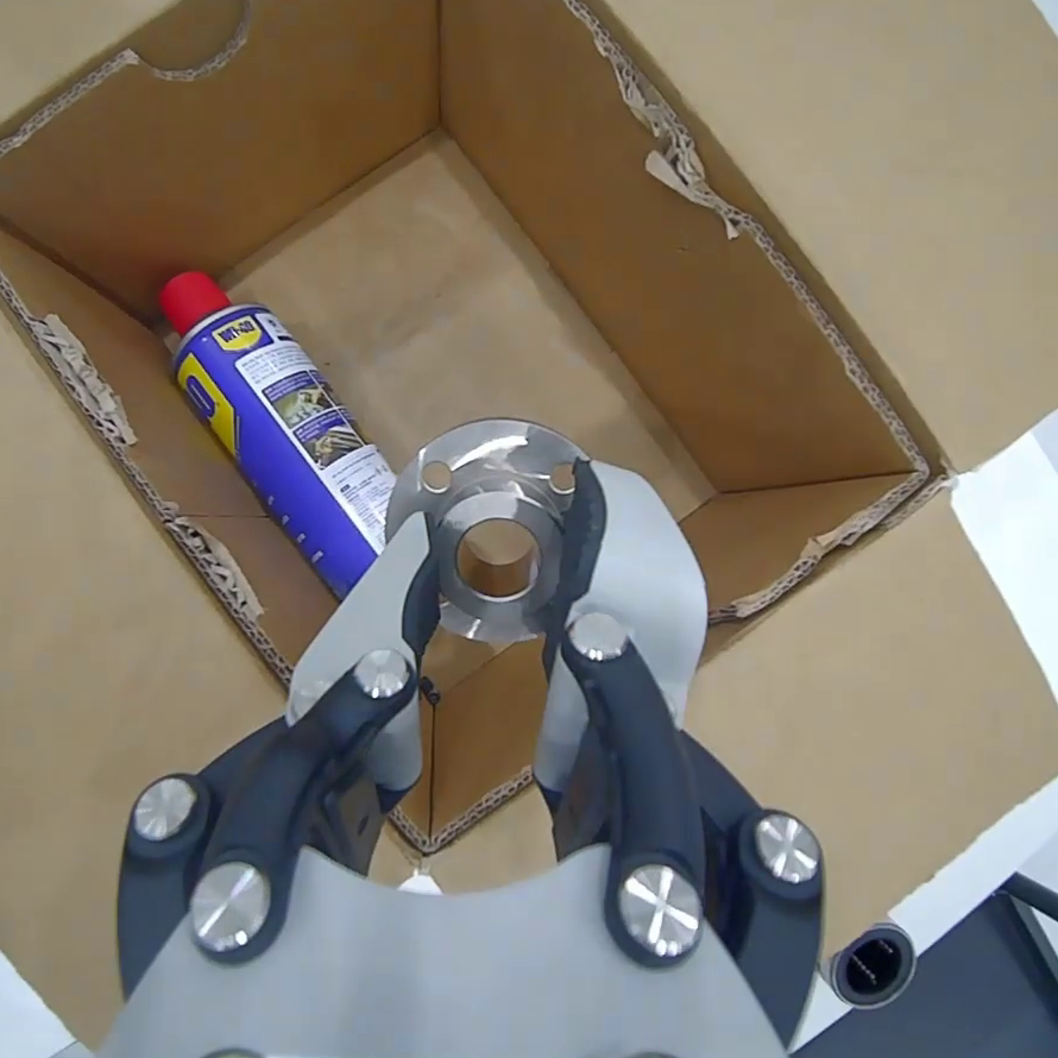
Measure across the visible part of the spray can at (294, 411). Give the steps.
True size ≈ 6.1 cm
Endpoints: (233, 457), (329, 385)
Size in pixels = √((329 − 233)² + (457 − 385)²) = 120 px
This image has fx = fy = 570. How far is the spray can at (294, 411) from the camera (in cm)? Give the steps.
Depth = focal length × true size / size in pixels = 570 × 6.1 / 120 = 29.0 cm
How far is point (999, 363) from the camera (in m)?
0.187
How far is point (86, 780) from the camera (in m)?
0.176
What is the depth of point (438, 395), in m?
0.344
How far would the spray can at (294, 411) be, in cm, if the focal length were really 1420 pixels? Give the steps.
Depth = focal length × true size / size in pixels = 1420 × 6.1 / 120 = 72.2 cm
